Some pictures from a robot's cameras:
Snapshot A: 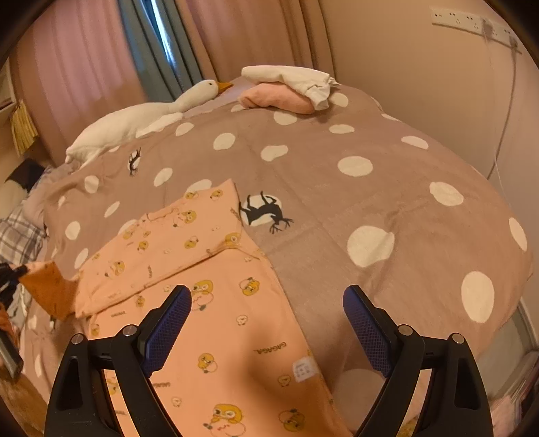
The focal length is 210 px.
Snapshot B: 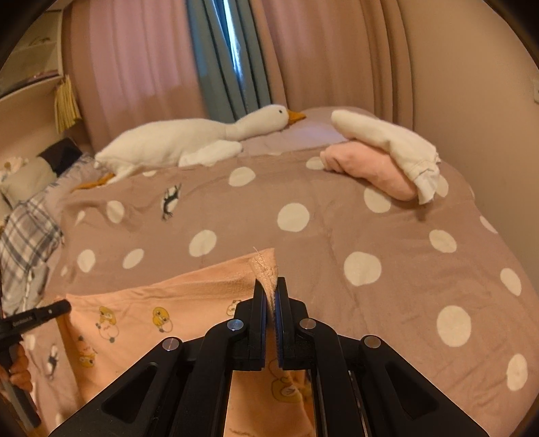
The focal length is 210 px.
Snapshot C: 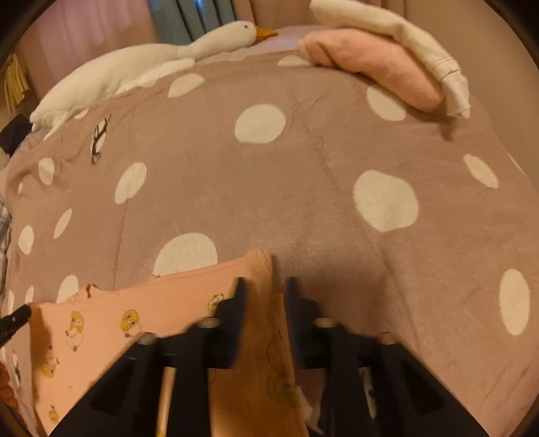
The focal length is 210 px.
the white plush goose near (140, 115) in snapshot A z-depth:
69 cm.
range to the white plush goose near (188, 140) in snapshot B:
65 cm.
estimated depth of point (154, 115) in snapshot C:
28 cm.
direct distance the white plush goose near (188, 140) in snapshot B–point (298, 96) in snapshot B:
73 cm.
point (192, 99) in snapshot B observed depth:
106 cm.
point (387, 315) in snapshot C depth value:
12 cm.
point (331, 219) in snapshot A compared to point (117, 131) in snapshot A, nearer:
Point (331, 219) in snapshot A.
